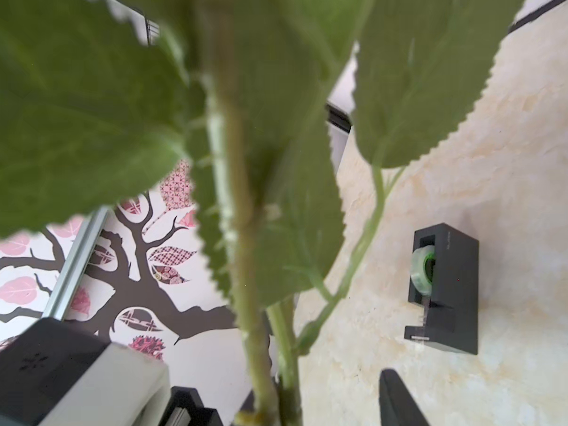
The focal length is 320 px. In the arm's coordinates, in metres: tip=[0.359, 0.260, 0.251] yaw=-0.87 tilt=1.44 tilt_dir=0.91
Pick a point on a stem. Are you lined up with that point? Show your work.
Stem: at (293, 410)
Spot straight below the gripper: (330, 391)
Offset right in the image ≈ -0.002 m
Offset up in the image ≈ -0.007 m
Image right, in the arm's axes = (cos(yaw), sin(yaw)) = (cos(-0.87), sin(-0.87)) = (0.645, -0.764)
Image up, in the arm's axes = (-sin(yaw), cos(yaw)) = (0.764, 0.645)
Move = offset right × image right + offset up × image up = -0.002 × (0.645, -0.764) + (-0.007) × (0.764, 0.645) = (-0.007, -0.003) m
New position = tip + move = (0.359, 0.260) + (-0.007, -0.003) = (0.352, 0.257) m
Distance to move = √((-0.007)² + (-0.003)²) = 0.008 m
Lined up (within 0.02 m)? 0.008 < 0.02, so yes
